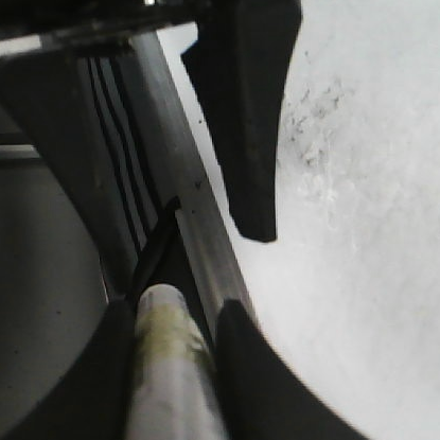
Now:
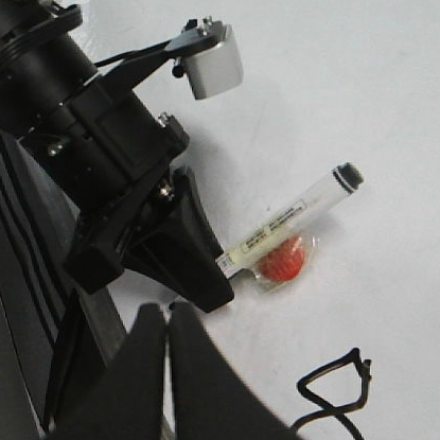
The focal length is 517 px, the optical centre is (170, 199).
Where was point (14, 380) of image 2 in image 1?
[89, 264]
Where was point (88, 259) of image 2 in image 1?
moved
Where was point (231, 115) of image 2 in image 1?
[430, 7]
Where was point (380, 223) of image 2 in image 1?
out of view
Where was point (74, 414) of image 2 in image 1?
on the gripper
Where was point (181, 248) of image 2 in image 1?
moved
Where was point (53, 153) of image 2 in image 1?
moved
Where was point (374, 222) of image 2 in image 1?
out of view
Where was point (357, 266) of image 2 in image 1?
out of view
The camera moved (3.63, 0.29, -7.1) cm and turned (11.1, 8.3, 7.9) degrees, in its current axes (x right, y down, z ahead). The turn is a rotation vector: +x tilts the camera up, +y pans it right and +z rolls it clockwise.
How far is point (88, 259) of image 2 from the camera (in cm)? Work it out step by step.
Match in image 1: it moved, so can't triangulate
Depth ≈ 23.4 cm
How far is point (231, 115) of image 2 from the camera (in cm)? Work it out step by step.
Match in image 1: (430, 7)
Lens distortion: small
Without the rotation = (430, 7) rotated by (-11.1, -8.3, -7.9) degrees = (312, 97)
Parallax in x = 312 - 231 = 81 px
Pixels from centre = 312 - 170 = 142 px
Depth = (focal length * move right - pixels from centre * move ahead) / parallax = (517 * 3.63 - 142 * (-7.1)) / 81 = (1876.71 - (-1008.2)) / 81 = 2884.91 / 81 = 35.6 cm
